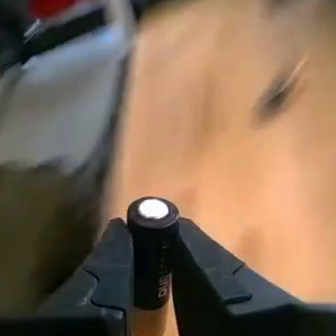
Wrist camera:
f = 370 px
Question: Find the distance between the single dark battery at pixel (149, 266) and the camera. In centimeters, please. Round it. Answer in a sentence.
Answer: The single dark battery at pixel (149, 266) appears at a camera distance of 10 centimeters.

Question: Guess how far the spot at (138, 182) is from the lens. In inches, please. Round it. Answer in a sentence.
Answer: From the lens, the spot at (138, 182) is about 17 inches away.

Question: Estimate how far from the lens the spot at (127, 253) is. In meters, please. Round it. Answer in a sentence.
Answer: The spot at (127, 253) sits 0.08 meters from the camera.

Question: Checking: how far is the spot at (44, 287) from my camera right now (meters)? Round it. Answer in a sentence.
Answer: The spot at (44, 287) has a depth from the camera of 0.40 meters.

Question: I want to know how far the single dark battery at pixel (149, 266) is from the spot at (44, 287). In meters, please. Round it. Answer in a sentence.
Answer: The single dark battery at pixel (149, 266) and the spot at (44, 287) sit about 0.35 meters from each other.

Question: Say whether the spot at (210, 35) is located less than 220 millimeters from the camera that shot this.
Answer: No.

